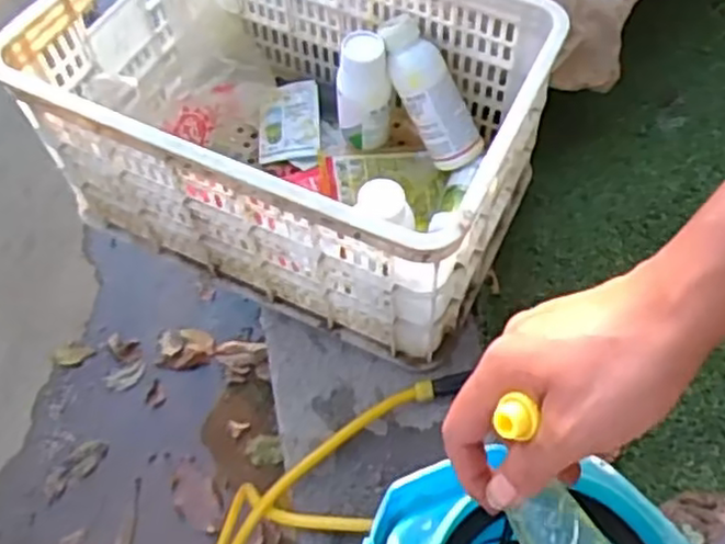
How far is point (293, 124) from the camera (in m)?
1.076
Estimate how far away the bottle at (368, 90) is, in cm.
99.3
